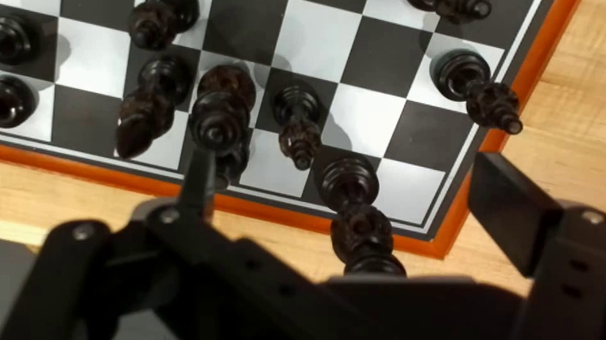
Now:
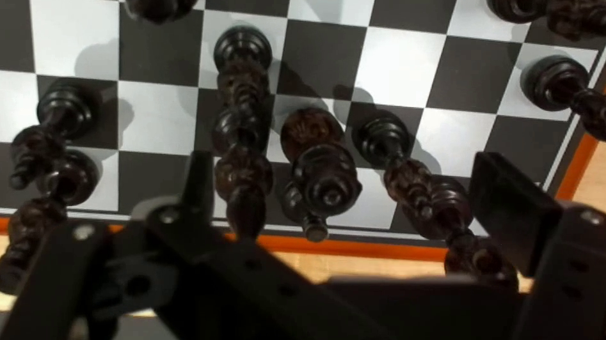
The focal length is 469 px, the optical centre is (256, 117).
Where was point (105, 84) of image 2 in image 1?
[47, 18]
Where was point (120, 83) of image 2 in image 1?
[60, 19]
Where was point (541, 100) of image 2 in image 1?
[444, 88]
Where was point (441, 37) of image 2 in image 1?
[357, 16]
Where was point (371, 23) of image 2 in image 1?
out of view
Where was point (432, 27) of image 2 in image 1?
[349, 6]
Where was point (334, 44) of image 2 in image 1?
[258, 10]
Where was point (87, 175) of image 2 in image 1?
[24, 103]
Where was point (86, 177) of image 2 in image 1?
[22, 105]
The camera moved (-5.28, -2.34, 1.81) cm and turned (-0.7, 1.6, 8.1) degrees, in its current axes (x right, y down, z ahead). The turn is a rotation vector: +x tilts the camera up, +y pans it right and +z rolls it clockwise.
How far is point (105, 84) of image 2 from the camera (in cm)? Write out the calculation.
Same point in image 1: (47, 18)
Lens distortion: small
With the camera's turn undone = (47, 18) rotated by (0.7, -1.6, -8.1) degrees = (18, 43)
Parallax in x = 18 - 105 = -87 px
Pixels from centre = 18 - 256 = -238 px
Depth = (focal length * move right - pixels from centre * move ahead) / parallax = (469 * (-5.28) - (-238) * 1.81) / (-87) = (-2476.32 - (-430.78)) / (-87) = -2045.54 / (-87) = 23.5 cm
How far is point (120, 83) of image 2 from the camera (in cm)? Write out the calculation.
Same point in image 1: (60, 19)
Lens distortion: small
With the camera's turn undone = (60, 19) rotated by (0.7, -1.6, -8.1) degrees = (31, 42)
Parallax in x = 31 - 120 = -89 px
Pixels from centre = 31 - 256 = -225 px
Depth = (focal length * move right - pixels from centre * move ahead) / parallax = (469 * (-5.28) - (-225) * 1.81) / (-89) = (-2476.32 - (-407.25)) / (-89) = -2069.07 / (-89) = 23.2 cm
